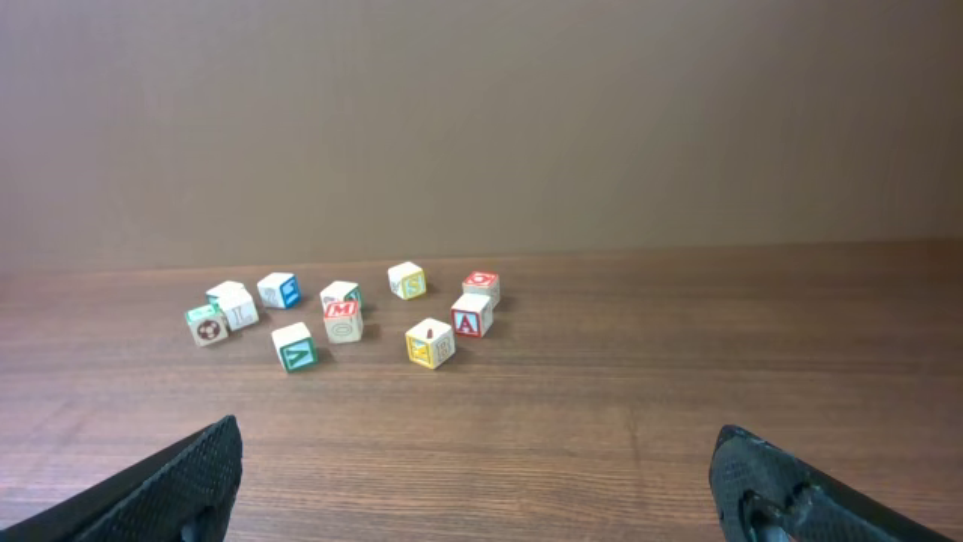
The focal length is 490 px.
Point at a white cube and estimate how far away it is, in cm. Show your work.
Position in the image: (429, 337)
Opposite edges: (413, 360), (447, 326)
Size in pixels = √((447 − 413)² + (360 − 326)²) = 48 px
Actual size ≈ 4.3 cm
Depth = focal length × actual size ÷ size in pixels = 490 × 4.3 ÷ 48 = 43.9 cm
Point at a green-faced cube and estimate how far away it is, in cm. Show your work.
Position in the image: (292, 339)
Opposite edges: (288, 327), (302, 368)
Size in pixels = √((302 − 288)² + (368 − 327)²) = 43 px
Actual size ≈ 3.9 cm
Depth = focal length × actual size ÷ size in pixels = 490 × 3.9 ÷ 43 = 44.4 cm
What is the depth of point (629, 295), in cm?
51.1
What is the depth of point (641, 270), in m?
0.558
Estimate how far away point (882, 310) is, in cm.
44.6
